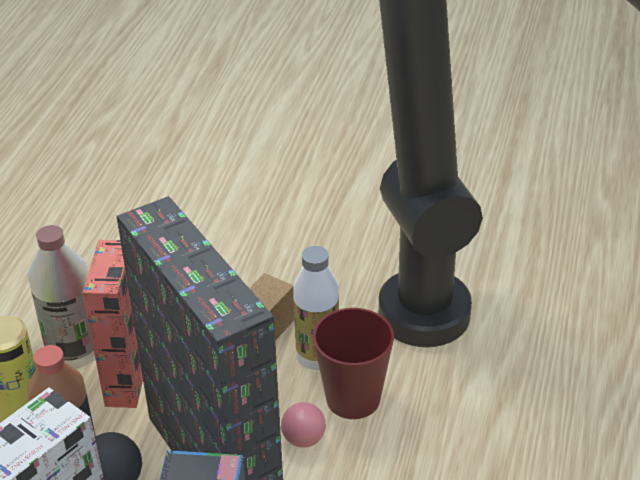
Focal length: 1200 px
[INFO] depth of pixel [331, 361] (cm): 130
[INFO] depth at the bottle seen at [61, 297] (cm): 136
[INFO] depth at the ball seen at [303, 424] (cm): 131
